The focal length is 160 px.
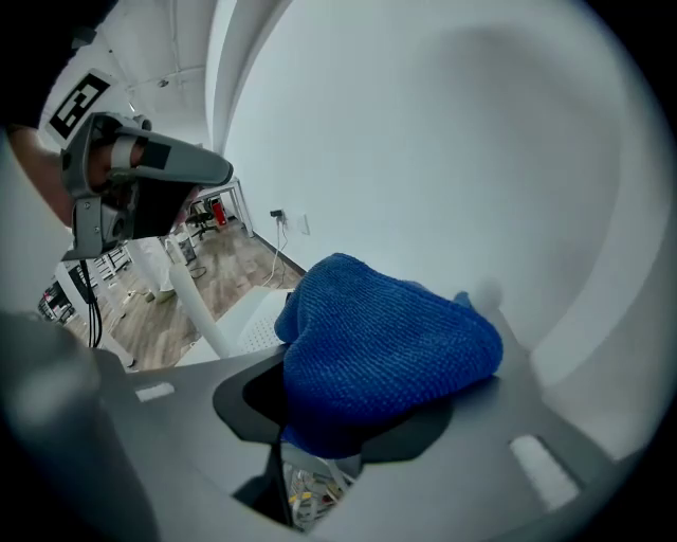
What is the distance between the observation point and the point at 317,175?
1.556ft

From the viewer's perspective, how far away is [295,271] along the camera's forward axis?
104.5 cm

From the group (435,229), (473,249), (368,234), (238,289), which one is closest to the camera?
(473,249)

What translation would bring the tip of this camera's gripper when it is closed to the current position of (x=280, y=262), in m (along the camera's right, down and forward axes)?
(-0.443, -0.103, 1.092)

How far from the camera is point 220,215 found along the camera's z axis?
2887mm

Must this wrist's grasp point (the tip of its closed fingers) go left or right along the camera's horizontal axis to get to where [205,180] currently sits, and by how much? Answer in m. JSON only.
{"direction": "left", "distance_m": 0.099}

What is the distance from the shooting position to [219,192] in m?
1.58

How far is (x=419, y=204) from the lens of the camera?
0.916 feet

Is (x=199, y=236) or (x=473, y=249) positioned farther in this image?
(x=199, y=236)

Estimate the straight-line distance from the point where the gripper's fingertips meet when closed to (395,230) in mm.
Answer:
310

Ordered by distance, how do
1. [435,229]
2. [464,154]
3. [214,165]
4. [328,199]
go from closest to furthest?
[214,165] < [464,154] < [435,229] < [328,199]

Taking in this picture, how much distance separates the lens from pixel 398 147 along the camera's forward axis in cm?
25.5

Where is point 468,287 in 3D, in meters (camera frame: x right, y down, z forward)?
(0.251, 0.037, 0.261)

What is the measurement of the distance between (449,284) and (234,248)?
6.573 feet

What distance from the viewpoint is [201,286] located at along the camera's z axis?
1.04 m

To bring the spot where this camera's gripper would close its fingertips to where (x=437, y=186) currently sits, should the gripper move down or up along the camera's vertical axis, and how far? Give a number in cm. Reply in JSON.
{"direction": "up", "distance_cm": 19.6}

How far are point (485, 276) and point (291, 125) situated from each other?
0.74 metres

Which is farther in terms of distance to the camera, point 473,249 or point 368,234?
point 368,234

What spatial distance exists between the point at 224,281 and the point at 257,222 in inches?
26.19

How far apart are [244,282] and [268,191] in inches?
24.73

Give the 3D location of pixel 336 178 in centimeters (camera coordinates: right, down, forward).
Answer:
(-0.6, -25.5, 41.8)

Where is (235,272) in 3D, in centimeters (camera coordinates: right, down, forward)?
(-83.7, 3.4, 116.3)

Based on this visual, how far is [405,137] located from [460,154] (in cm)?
10.6

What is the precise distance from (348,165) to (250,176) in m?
1.15

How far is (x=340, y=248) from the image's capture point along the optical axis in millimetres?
548

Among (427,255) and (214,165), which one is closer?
(214,165)

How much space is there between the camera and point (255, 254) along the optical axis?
140.1 centimetres
